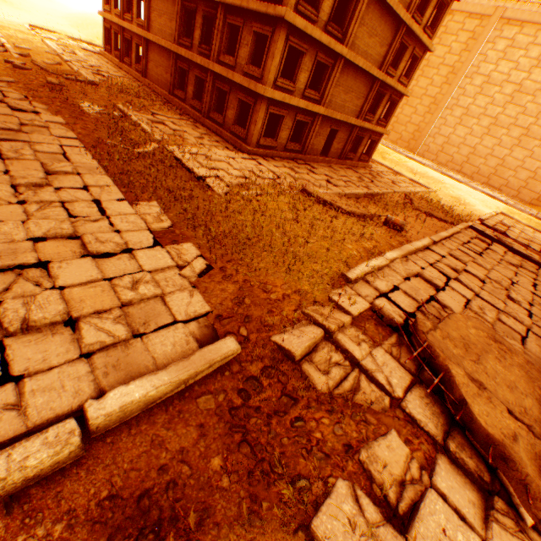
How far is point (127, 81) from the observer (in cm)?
2159

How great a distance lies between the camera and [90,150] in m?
10.0

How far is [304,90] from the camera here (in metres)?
16.0

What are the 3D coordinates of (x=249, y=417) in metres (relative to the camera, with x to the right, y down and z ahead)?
(-0.34, 2.43, 4.48)

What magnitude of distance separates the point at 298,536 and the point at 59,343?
4.38 metres

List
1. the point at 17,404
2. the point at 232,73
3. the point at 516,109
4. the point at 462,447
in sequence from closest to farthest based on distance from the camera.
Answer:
the point at 17,404 → the point at 462,447 → the point at 232,73 → the point at 516,109

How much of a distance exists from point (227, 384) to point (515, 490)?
452cm

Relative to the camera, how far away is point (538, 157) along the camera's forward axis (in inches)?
1378

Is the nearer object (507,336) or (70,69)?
(507,336)

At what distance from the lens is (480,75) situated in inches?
1465

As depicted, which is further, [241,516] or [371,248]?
[371,248]

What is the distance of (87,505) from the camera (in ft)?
10.7

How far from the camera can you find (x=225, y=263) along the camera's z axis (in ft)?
24.1

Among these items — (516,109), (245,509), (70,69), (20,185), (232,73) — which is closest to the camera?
(245,509)

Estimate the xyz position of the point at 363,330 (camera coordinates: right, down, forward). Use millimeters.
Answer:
(1985, 1278, 5801)

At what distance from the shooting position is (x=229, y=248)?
25.9 ft

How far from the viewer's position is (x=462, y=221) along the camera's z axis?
62.2 ft

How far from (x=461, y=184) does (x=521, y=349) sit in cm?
3246

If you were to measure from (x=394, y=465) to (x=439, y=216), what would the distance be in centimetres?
1843

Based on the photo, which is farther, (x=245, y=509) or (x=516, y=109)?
(x=516, y=109)

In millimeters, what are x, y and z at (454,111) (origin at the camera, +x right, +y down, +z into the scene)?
(27188, -23562, 40000)

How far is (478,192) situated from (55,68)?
4117 cm

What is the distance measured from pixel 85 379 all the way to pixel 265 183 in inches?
421
